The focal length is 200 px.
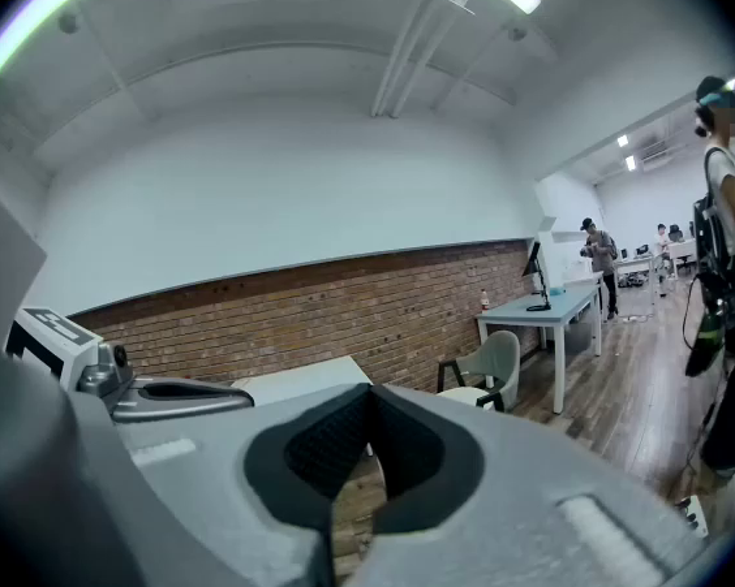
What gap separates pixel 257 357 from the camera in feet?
3.873

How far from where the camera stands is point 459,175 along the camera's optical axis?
64.85 inches

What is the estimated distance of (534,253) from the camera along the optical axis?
1198 millimetres

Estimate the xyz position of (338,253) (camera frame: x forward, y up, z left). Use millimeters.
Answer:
(1258, 264, 192)

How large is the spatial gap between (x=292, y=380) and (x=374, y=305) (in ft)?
2.470

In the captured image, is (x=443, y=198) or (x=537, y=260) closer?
(x=537, y=260)

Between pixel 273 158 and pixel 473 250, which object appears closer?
pixel 273 158

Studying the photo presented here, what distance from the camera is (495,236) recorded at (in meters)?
1.713

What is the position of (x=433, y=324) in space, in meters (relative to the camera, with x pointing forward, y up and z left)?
(1.571, -0.260, -0.543)

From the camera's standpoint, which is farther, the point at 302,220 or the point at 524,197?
the point at 524,197

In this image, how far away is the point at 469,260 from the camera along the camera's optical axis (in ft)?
5.716

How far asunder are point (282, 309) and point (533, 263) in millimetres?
1861

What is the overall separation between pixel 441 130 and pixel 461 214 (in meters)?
1.026

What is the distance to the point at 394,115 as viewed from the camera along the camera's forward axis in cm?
145.2

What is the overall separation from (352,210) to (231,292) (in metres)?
1.005

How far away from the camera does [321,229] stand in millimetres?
1235

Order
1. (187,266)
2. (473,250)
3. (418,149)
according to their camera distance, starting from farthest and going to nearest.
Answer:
(473,250)
(418,149)
(187,266)

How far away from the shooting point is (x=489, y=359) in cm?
102.7

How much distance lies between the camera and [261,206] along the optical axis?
1.127 m

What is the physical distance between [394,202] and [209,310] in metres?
1.536

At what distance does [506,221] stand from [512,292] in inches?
30.47

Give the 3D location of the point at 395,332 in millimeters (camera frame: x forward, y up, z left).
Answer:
(1471, -298, -213)

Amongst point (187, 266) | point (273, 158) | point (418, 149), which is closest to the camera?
point (187, 266)
